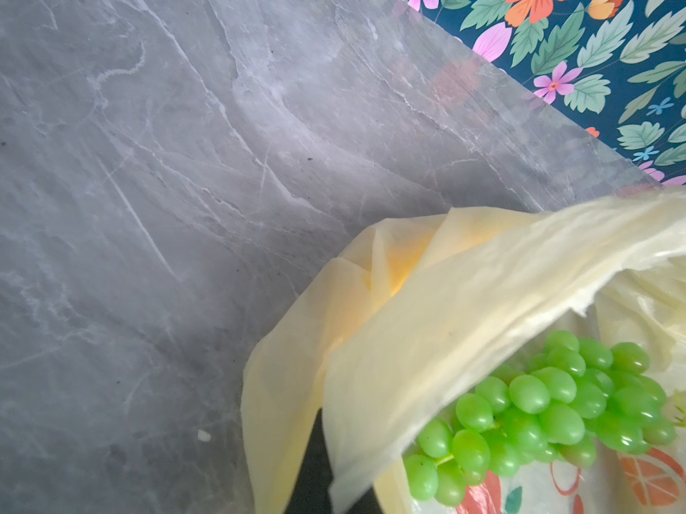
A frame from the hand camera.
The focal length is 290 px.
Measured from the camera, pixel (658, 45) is 15 inches away.
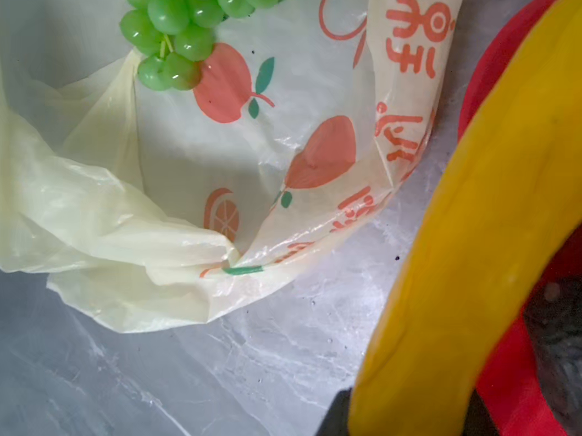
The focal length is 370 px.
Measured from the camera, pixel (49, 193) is 9 inches away.
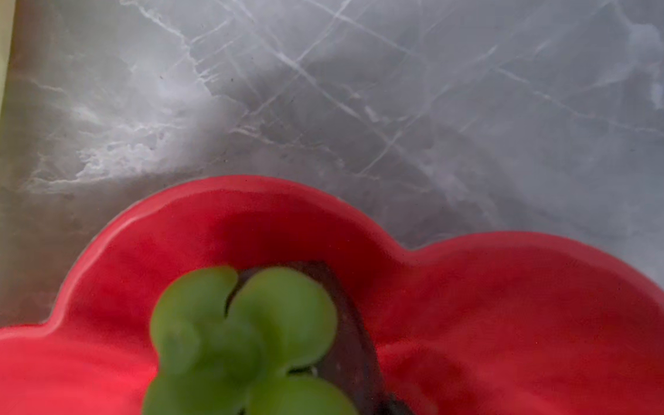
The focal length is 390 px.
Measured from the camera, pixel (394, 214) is 6 inches away.
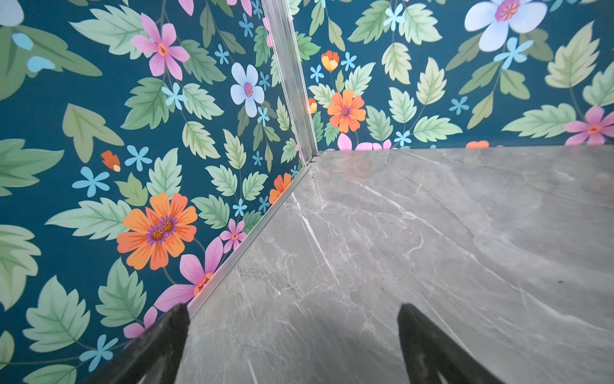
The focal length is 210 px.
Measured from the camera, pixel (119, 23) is 9 inches away.
